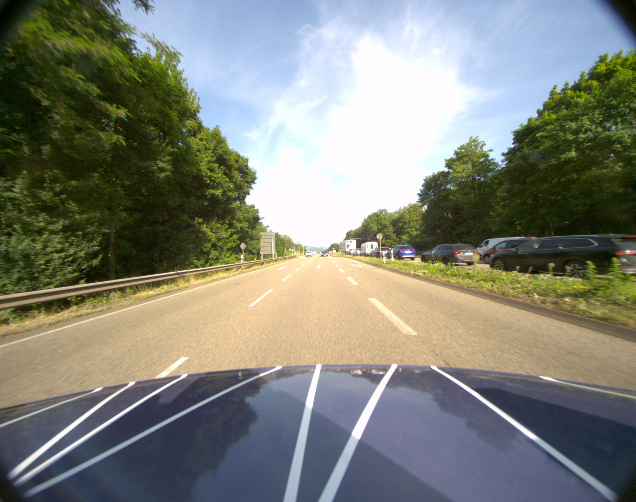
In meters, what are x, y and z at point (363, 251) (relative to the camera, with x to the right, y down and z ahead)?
(7.48, -0.32, 37.85)

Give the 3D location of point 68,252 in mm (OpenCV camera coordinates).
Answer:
(-8440, -35, 7515)

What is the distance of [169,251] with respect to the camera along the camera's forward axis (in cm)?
1491

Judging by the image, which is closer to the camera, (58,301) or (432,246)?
(58,301)

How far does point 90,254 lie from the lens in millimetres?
8288

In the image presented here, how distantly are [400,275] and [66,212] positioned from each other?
14.8m

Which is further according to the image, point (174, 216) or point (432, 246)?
point (432, 246)

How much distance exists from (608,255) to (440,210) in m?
32.8

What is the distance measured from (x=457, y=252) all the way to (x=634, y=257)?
7.52 metres

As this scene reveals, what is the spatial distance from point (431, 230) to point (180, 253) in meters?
38.0

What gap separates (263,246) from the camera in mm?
33977

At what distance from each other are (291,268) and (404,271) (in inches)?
462

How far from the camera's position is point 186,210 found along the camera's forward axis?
1626cm

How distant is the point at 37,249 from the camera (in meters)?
6.71

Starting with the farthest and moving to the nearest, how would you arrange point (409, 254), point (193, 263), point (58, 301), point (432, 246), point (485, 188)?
1. point (432, 246)
2. point (485, 188)
3. point (409, 254)
4. point (193, 263)
5. point (58, 301)

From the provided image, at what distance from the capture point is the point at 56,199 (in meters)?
7.17

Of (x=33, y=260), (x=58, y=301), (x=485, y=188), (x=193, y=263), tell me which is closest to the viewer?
(x=58, y=301)

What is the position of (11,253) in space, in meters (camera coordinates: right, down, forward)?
(-8.91, -0.01, 6.47)

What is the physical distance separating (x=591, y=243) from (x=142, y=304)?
1452 cm

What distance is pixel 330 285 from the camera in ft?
35.0

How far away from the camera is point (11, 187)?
630cm

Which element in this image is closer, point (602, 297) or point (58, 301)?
point (602, 297)

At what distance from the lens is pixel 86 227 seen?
8.04 meters
